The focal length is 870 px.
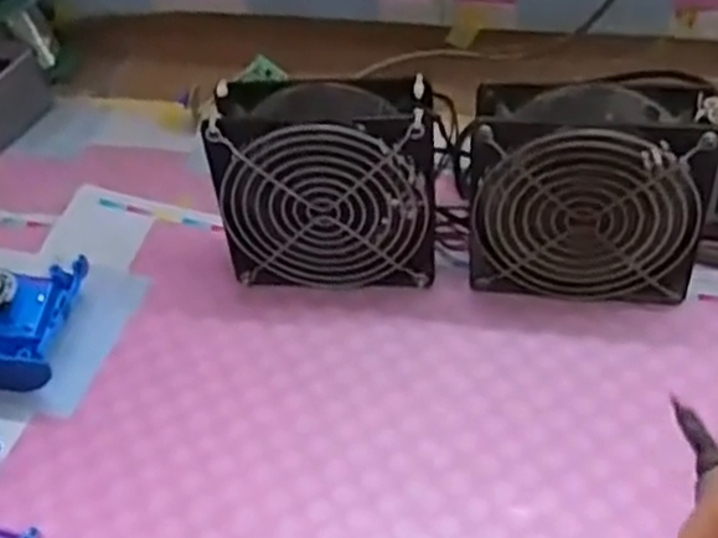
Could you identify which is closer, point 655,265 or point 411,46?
point 655,265

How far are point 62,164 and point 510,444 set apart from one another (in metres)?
0.392

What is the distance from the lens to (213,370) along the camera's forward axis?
18.83 inches

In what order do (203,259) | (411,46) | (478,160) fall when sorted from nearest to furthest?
(478,160), (203,259), (411,46)

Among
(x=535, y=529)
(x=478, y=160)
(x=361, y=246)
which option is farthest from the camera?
(x=361, y=246)

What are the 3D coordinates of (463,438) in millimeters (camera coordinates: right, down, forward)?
(52, 85, 439)

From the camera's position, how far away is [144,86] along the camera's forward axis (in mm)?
686

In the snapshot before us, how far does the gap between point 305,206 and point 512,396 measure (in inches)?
5.91

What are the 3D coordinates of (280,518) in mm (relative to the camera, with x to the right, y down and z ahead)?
(-37, 118, 411)

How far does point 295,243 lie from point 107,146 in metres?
0.236

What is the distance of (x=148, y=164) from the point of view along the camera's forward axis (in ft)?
2.109

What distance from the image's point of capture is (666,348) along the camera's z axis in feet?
1.546

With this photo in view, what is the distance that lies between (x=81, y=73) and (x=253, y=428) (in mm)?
402

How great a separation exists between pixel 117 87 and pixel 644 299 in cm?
43.3

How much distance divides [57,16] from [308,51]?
8.77 inches

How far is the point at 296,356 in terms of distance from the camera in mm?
479

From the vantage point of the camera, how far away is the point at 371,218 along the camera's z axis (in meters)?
0.479

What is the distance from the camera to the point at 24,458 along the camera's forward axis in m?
0.447

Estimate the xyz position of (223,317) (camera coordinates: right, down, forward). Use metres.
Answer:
(-0.079, 0.029, 0.510)

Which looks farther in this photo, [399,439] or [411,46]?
[411,46]

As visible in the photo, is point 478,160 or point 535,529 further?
point 478,160

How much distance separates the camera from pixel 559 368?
46.4 cm

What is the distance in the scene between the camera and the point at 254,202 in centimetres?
48.0
